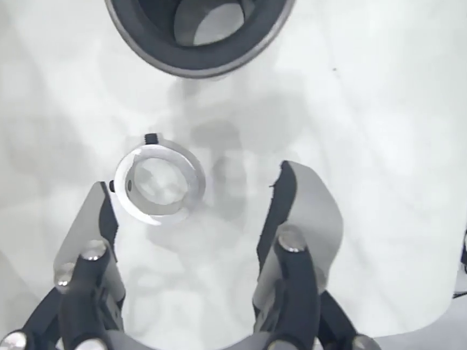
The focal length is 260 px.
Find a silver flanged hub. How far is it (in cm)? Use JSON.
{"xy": [133, 197], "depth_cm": 16.1}
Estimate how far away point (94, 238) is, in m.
0.095
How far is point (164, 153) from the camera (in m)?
0.146
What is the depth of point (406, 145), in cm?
13.5
